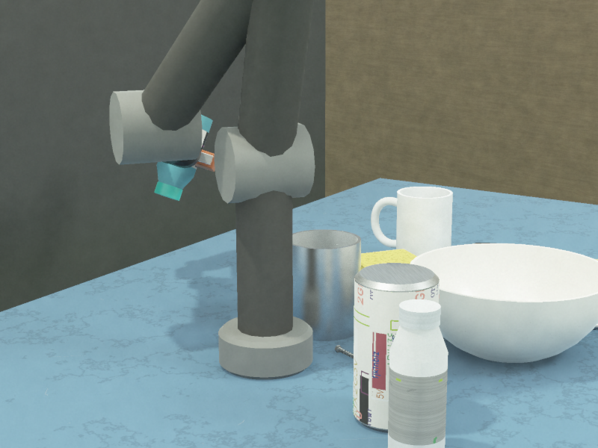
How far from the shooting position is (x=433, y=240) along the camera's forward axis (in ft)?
4.03

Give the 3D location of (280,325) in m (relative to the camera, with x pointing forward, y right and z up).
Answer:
(0.930, -0.016, -0.091)

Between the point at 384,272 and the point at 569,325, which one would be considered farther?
the point at 569,325

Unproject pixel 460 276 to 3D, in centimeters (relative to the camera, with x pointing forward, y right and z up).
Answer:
(106.3, 16.4, -5.4)

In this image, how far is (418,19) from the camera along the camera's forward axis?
4.48 meters

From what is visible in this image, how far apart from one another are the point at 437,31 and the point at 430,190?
3252 millimetres

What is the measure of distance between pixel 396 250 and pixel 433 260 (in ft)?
0.54

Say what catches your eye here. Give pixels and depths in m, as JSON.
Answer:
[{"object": "mug", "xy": [326, 281], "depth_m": 1.001}]

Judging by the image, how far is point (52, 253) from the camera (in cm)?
131.7

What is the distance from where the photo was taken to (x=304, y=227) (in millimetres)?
1447

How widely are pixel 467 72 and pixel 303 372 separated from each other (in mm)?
3525

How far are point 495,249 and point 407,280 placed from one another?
29.7cm

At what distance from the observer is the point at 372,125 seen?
15.768 feet

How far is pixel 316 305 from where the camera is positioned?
1.01 m

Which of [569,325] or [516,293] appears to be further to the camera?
[516,293]

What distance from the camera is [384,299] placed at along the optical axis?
0.79 meters

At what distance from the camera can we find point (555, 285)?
104.6 cm

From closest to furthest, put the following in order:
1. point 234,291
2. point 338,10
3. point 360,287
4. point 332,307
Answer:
point 360,287, point 332,307, point 234,291, point 338,10
